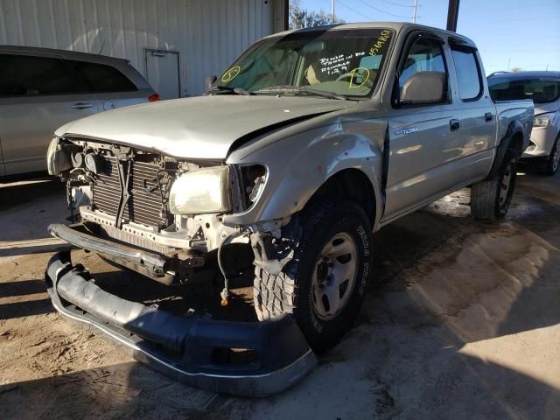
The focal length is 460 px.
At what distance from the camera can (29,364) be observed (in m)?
2.65

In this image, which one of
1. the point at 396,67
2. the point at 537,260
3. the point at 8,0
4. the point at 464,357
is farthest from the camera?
the point at 8,0

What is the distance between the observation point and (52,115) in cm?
587

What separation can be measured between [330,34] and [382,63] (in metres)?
0.64

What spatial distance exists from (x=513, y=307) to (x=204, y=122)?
2.67 m

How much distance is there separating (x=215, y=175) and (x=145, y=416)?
1.22m

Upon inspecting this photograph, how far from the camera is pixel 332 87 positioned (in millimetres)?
3365

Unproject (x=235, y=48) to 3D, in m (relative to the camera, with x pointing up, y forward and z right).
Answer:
(3.95, 11.22, -1.08)

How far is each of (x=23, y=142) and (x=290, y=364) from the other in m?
4.88

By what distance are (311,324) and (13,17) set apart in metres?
7.71

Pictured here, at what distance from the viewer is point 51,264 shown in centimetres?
303

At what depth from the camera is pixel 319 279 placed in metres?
2.74

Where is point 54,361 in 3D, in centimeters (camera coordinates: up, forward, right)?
(-88, 267, -131)

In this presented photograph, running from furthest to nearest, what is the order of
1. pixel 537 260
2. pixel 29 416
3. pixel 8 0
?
pixel 8 0
pixel 537 260
pixel 29 416

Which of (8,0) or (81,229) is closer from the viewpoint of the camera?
(81,229)

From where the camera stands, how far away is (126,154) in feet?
8.60

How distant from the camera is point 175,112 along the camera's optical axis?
2.81 metres

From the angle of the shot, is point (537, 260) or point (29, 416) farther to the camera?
point (537, 260)

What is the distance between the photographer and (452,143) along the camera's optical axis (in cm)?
402

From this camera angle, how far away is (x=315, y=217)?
2516mm

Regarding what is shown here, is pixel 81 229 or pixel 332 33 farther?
pixel 332 33

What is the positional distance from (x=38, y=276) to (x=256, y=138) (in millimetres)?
2577

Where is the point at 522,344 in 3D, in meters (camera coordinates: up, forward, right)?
(-0.87, 2.96, 1.57)
